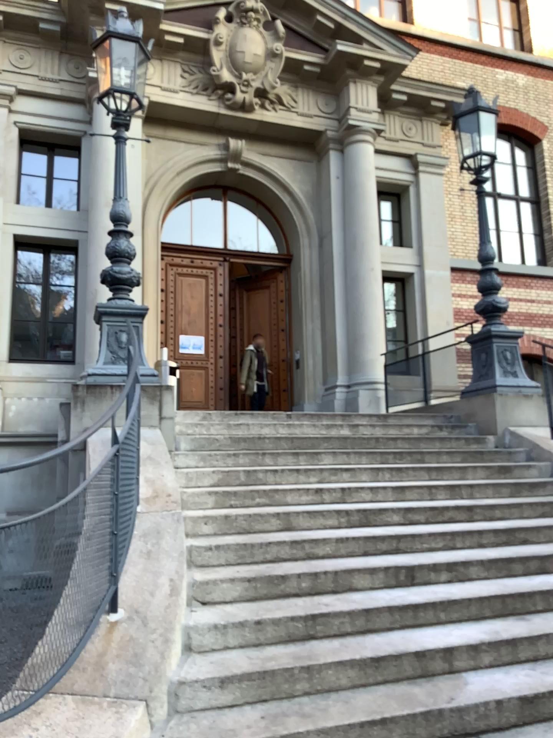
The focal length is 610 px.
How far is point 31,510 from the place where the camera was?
231cm

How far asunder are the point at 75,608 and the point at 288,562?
150cm

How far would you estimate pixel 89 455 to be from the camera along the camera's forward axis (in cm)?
264

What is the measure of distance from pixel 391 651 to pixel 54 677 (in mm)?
1560

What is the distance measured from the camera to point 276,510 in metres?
4.27

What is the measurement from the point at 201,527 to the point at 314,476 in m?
1.30

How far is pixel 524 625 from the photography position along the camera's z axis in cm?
322

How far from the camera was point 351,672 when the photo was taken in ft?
9.43

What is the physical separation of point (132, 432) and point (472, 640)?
6.86 feet

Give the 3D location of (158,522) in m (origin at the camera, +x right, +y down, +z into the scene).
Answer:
(-0.72, 0.99, 3.74)

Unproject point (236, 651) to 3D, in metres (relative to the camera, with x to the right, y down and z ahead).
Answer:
(-0.18, 1.37, 2.88)

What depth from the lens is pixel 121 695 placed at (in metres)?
2.36

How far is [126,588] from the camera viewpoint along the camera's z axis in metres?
3.02

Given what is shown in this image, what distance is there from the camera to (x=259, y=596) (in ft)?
10.9

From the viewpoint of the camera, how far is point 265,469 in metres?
4.95

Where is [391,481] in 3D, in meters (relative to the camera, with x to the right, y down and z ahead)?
(0.95, 0.98, 4.97)
